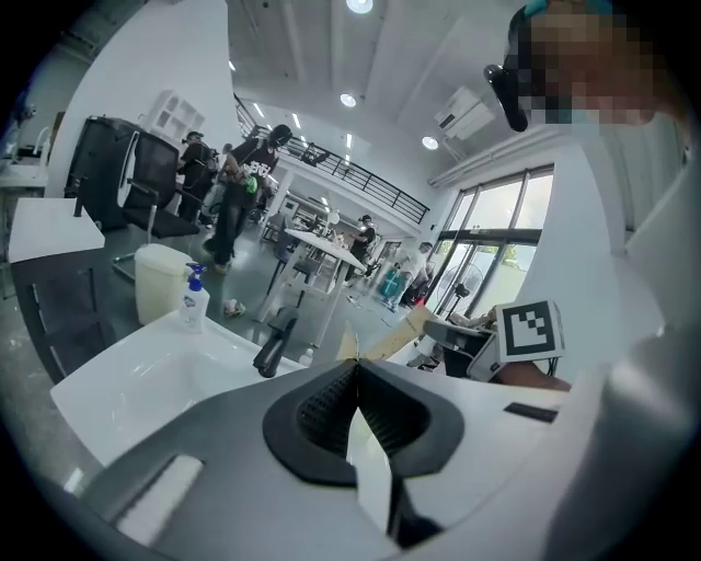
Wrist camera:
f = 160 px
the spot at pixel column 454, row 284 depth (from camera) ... 359.8 cm
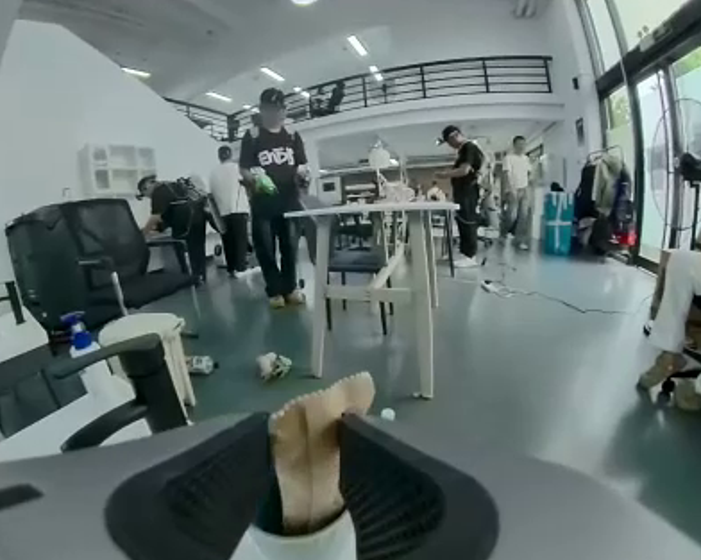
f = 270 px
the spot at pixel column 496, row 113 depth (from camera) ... 424.4 cm
